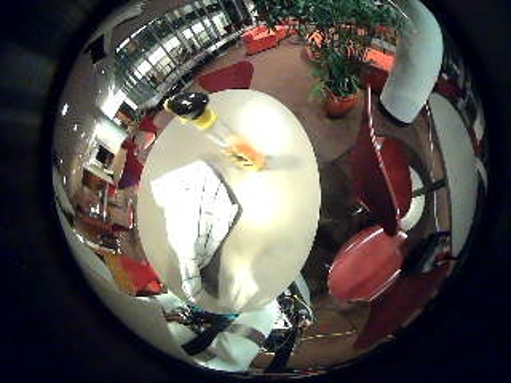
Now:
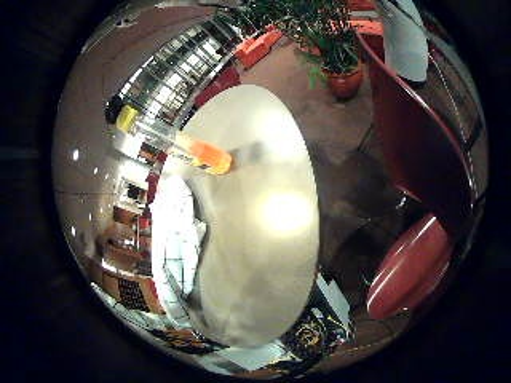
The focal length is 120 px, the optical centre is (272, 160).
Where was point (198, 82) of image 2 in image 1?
[196, 52]
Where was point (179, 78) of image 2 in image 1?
[177, 43]
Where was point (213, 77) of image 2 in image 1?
[212, 51]
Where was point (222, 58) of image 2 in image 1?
[227, 35]
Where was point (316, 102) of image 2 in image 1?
[309, 111]
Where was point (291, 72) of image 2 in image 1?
[293, 74]
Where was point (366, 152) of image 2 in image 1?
[339, 167]
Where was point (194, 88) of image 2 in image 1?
[189, 58]
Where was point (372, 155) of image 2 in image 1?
[343, 170]
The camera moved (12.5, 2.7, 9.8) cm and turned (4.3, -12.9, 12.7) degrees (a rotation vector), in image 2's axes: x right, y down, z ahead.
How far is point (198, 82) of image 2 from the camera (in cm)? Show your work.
Match in image 1: (196, 52)
Lens distortion: too large to triangulate
Depth ≈ 390.6 cm
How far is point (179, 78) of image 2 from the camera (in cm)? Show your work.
Match in image 1: (177, 43)
Lens distortion: too large to triangulate
Depth ≈ 327.0 cm
